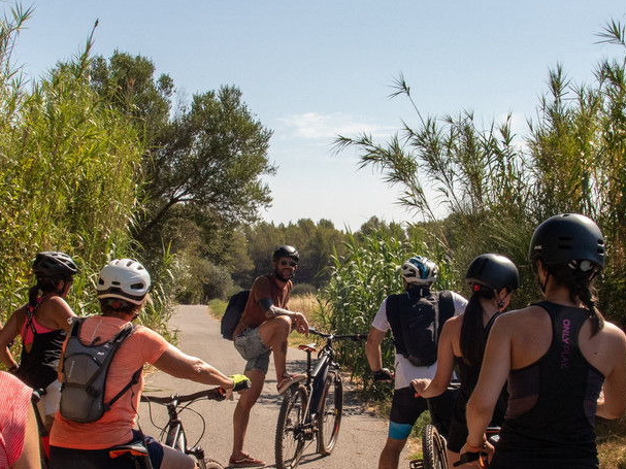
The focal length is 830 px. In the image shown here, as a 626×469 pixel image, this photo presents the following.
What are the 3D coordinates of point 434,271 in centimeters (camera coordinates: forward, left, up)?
(568, -84, -26)

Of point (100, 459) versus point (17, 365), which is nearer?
point (100, 459)

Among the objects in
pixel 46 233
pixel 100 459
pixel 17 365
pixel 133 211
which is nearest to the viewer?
pixel 100 459

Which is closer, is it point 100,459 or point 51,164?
point 100,459

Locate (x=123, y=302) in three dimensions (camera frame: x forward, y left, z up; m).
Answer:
(3.86, 0.87, -0.32)

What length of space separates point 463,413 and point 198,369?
59.8 inches

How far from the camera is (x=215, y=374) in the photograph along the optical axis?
3.98m

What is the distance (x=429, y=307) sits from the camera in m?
5.41

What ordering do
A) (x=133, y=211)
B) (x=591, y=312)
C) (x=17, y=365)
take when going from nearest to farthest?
(x=591, y=312), (x=17, y=365), (x=133, y=211)

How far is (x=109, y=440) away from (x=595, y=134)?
28.1ft

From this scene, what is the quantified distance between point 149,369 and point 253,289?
5.80m

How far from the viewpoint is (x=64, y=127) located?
36.5 ft

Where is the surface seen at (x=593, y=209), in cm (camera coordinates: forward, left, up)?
(1027, -351, 31)

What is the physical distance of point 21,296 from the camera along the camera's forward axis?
892 centimetres

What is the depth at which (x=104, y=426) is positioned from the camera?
367 centimetres

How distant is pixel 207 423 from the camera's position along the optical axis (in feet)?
32.1

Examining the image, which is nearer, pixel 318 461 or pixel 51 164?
pixel 318 461

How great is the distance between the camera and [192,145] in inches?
1197

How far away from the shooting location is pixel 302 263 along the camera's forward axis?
255 feet

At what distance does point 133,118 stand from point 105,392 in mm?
14635

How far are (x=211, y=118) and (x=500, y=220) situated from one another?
67.2ft

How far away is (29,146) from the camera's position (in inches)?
416

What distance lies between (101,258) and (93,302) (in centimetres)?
100
